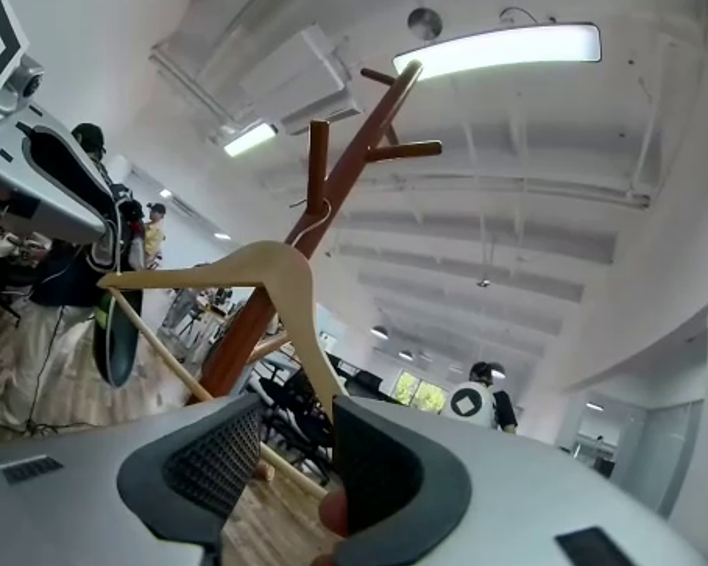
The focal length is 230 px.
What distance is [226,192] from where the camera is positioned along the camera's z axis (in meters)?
3.781

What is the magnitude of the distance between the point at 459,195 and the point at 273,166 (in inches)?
115.23

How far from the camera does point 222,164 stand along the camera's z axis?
3495 mm

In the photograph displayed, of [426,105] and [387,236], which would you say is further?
[387,236]

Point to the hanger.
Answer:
(275, 275)

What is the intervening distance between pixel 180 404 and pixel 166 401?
142 millimetres

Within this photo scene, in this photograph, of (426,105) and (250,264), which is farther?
(426,105)

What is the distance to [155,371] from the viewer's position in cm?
187.5

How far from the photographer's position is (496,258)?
3.605 m

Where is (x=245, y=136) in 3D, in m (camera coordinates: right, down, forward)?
(-1.174, -1.693, 2.224)

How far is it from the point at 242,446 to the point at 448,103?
8.497 ft

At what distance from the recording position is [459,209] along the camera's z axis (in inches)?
125.95

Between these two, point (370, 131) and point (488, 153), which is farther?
point (488, 153)

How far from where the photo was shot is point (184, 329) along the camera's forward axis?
357.5 centimetres

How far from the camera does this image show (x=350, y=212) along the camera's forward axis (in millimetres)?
4377

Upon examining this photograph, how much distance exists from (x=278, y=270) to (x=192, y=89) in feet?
9.279

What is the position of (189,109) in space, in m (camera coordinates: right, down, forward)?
(-2.401, -2.711, 2.541)

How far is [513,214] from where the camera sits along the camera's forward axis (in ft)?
9.225
